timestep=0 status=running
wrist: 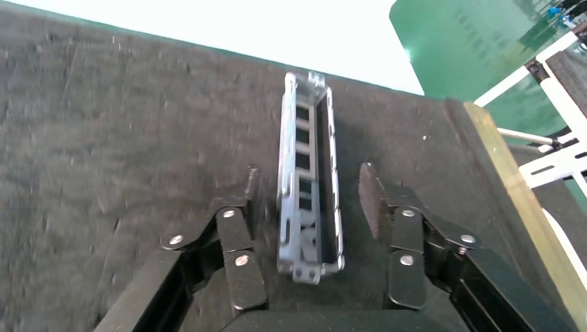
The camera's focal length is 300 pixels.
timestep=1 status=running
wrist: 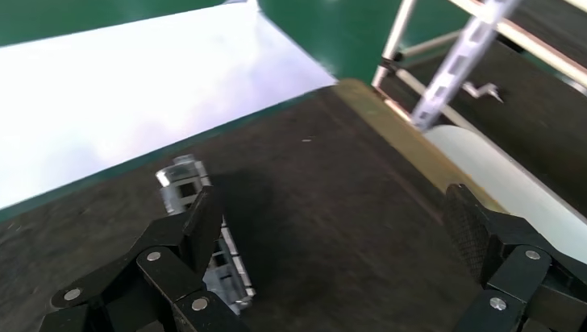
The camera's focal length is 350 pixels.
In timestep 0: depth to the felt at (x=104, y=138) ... 6 inches
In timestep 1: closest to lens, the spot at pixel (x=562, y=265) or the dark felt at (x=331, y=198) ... The spot at pixel (x=562, y=265)
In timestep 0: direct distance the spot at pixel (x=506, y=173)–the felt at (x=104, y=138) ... 13 inches
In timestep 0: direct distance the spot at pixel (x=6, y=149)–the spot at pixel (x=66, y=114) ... 1 inch
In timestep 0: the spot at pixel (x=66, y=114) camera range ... 6 inches
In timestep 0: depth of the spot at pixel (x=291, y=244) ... 6 inches
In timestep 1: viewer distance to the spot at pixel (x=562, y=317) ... 4 inches
